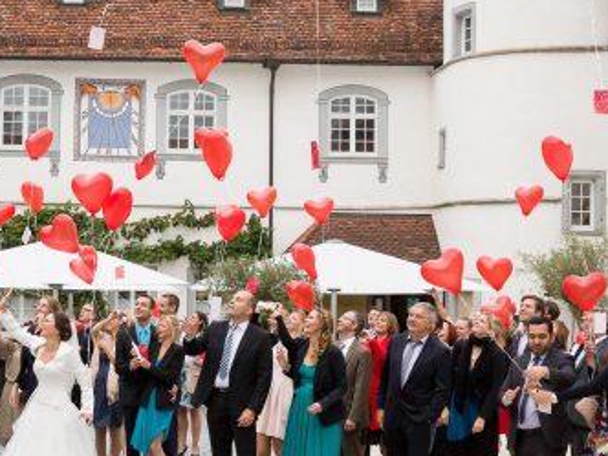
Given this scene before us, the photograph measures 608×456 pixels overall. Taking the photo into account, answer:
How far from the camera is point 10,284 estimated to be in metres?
17.8

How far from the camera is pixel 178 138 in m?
33.8

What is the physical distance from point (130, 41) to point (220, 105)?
2463 millimetres

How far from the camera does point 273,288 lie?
26019 millimetres

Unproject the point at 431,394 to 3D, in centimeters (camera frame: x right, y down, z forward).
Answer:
(109, 143, 1285)

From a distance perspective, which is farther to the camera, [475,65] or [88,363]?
[475,65]

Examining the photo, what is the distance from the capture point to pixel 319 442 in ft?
41.4

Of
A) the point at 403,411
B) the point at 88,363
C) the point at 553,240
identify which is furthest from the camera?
the point at 553,240

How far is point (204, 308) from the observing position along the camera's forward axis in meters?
34.3

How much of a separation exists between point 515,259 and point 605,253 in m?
1.97

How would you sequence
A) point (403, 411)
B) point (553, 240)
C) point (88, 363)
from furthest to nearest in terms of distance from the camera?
point (553, 240), point (88, 363), point (403, 411)

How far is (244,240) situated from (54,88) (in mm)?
5488

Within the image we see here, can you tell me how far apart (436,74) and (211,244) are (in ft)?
20.6

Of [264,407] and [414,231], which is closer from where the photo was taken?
[264,407]

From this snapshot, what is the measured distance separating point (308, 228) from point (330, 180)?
50.5 inches

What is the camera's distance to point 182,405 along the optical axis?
1734 cm

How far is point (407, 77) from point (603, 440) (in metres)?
23.1

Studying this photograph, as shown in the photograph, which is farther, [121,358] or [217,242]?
[217,242]

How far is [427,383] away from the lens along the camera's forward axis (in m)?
12.8

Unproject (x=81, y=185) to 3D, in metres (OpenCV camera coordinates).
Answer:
(-2.58, -0.49, 17.19)

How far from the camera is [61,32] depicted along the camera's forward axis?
109 ft

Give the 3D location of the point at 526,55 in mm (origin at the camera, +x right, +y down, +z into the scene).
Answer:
(4461, -3457, 30235)

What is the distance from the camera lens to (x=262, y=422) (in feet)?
45.4
